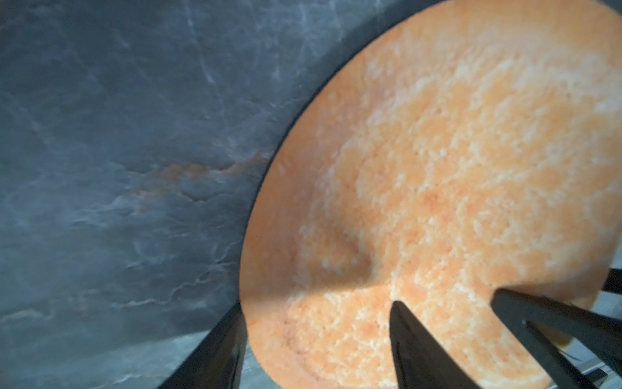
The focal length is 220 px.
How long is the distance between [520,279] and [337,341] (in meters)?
0.095

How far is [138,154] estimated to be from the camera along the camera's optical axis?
0.212 feet

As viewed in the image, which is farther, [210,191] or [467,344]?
[467,344]

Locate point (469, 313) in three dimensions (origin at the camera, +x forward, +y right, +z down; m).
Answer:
(0.110, 0.080, 0.058)

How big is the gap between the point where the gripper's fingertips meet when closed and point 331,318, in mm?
8

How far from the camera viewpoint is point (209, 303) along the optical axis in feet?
0.292

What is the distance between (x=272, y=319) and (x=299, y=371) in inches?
1.44

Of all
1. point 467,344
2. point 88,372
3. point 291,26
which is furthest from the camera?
point 467,344

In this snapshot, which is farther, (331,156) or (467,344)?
(467,344)

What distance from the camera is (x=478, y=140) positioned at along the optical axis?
8.2 centimetres

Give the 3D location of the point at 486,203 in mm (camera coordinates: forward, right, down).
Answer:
(92, 73, 5)

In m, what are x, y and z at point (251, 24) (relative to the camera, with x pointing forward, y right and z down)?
(0.062, -0.017, -0.044)

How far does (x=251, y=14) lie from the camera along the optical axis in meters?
0.061

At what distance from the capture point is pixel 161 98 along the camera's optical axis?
62 millimetres

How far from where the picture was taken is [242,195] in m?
0.078

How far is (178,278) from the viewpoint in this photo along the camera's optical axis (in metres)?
0.081

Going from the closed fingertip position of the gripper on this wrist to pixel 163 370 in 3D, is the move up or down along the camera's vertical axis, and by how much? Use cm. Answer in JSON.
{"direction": "down", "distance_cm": 2.1}

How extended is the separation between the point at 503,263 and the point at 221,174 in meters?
0.131

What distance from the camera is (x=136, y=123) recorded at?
2.44 inches

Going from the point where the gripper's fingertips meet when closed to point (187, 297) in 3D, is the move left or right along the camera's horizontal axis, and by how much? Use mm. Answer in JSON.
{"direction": "left", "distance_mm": 49}

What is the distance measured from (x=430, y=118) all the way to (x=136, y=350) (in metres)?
0.139

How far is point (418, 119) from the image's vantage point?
7.4 cm

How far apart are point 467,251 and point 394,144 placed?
0.204 ft

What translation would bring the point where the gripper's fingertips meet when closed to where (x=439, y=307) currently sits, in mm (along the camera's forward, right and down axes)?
(10, 61, 2)

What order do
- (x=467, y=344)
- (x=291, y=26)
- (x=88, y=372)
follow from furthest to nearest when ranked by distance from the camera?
(x=467, y=344), (x=88, y=372), (x=291, y=26)

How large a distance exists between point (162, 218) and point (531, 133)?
5.43 inches

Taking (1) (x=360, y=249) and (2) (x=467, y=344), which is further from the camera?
(2) (x=467, y=344)
